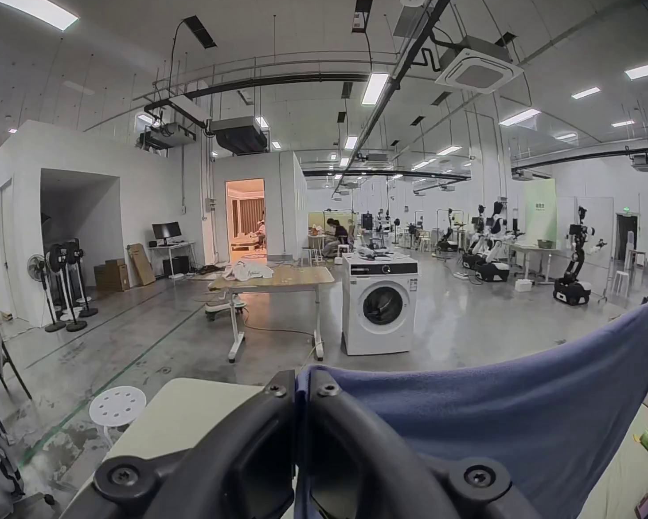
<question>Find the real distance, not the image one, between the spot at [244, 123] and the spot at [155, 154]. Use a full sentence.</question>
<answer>The vector from the spot at [244, 123] to the spot at [155, 154] has a length of 2.37 metres.</answer>
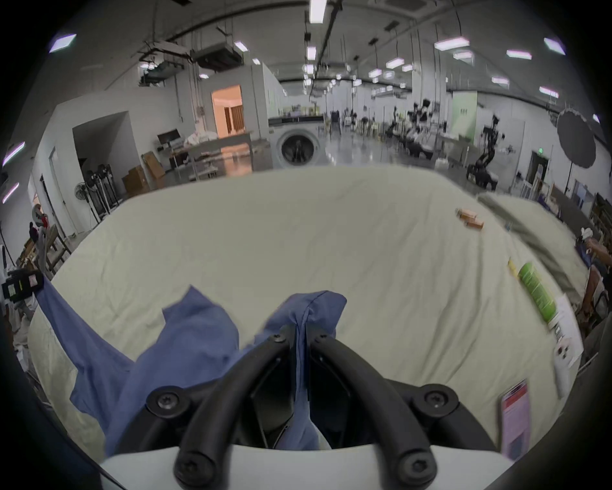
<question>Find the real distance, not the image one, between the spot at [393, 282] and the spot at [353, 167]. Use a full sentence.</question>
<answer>The vector from the spot at [393, 282] to the spot at [353, 167] has a length of 0.66 metres.</answer>
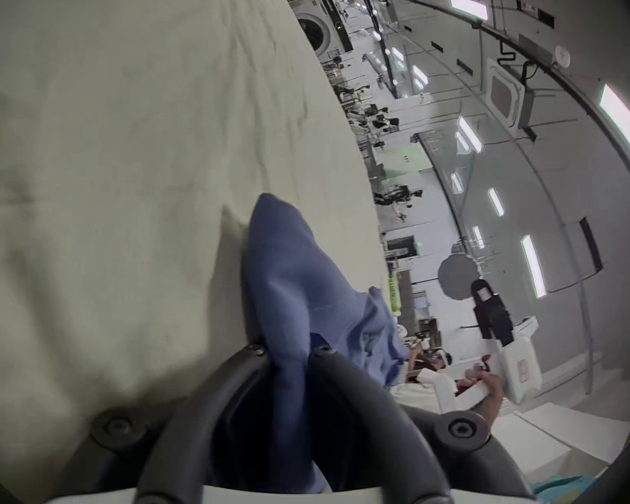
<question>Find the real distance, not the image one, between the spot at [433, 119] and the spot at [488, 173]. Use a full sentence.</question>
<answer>The vector from the spot at [433, 119] to the spot at [488, 173] has a length of 2.71 metres.</answer>
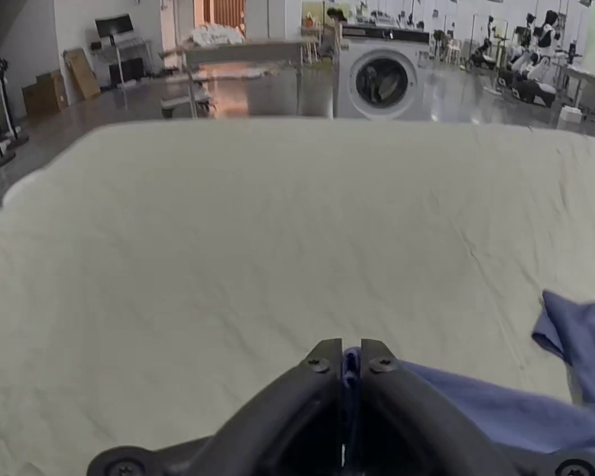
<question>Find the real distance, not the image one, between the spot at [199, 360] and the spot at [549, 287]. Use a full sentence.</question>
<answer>The vector from the spot at [199, 360] to the spot at [549, 287] has a length of 0.44 metres.</answer>
